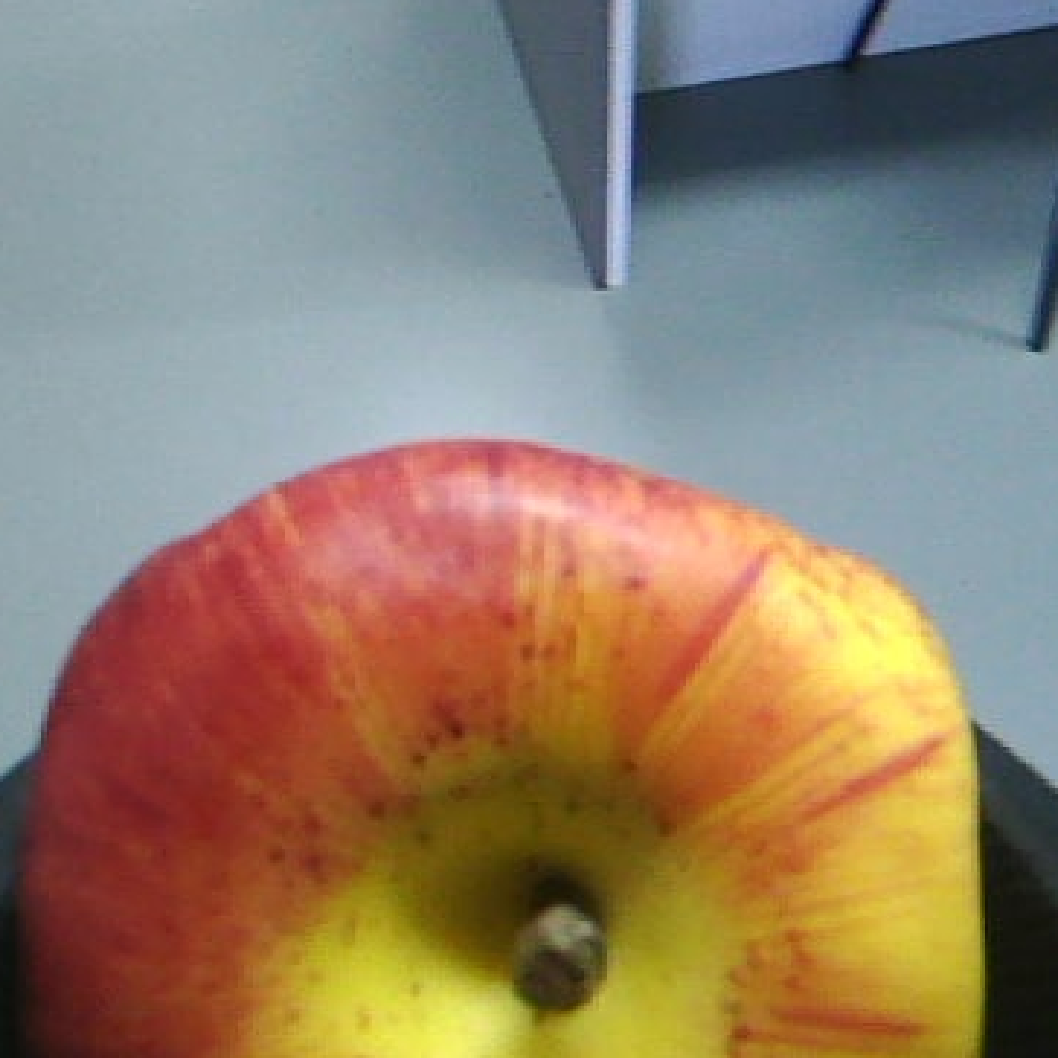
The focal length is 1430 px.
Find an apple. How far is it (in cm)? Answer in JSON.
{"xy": [501, 818], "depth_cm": 9.4}
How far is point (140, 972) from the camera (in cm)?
8.9
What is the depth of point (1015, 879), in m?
0.093
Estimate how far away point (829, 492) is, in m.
1.477
